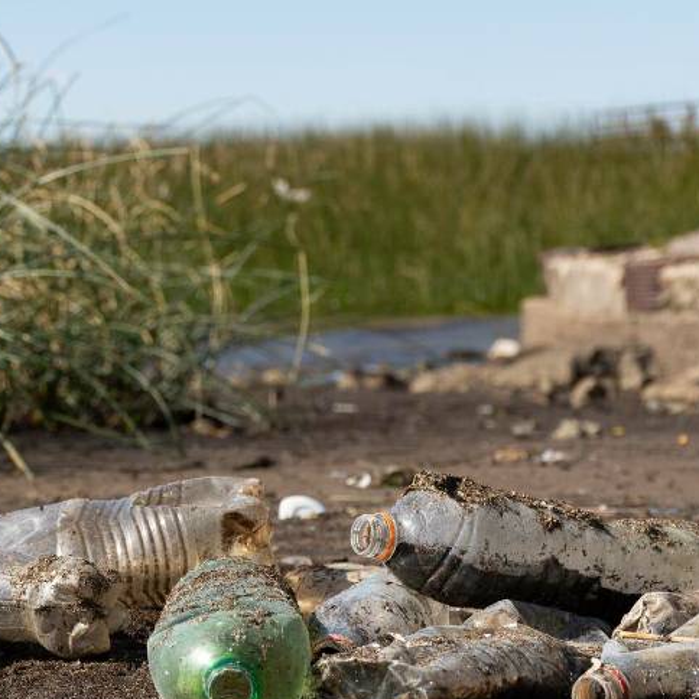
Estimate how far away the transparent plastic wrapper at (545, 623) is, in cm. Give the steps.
Edges: (471, 613), (609, 635)
Physical size ≈ 24.4 cm
Size in pixels = √((609 − 471)² + (635 − 613)²) = 140 px
Focal length ≈ 1540 px
Depth = focal length × physical size ÷ size in pixels = 1540 × 24.4 ÷ 140 = 268.4 cm
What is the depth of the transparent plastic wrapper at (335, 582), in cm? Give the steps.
Edges: (282, 572), (383, 572)
Physical size ≈ 19.8 cm
Size in pixels = 383 − 282 = 101 px
Depth = focal length × physical size ÷ size in pixels = 1540 × 19.8 ÷ 101 = 301.9 cm
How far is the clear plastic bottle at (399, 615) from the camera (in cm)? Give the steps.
Edges: (313, 648), (471, 612)
Physical size ≈ 28.4 cm
Size in pixels = √((471 − 313)² + (648 − 612)²) = 162 px
Depth = focal length × physical size ÷ size in pixels = 1540 × 28.4 ÷ 162 = 270.0 cm
